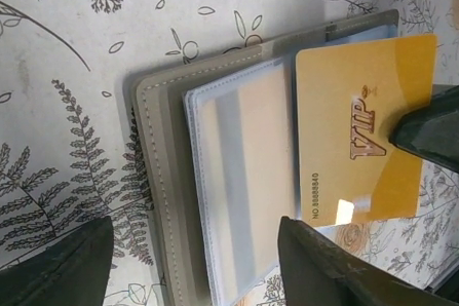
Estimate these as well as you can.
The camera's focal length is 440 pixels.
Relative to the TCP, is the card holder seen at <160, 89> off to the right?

Nope.

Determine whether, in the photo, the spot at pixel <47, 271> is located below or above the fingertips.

Below.

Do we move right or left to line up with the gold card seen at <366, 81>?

Right.

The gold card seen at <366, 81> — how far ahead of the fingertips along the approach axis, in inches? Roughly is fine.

About 2 in.

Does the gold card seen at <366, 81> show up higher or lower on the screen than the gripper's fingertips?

Higher.

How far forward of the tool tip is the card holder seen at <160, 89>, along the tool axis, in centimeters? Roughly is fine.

About 3 cm.

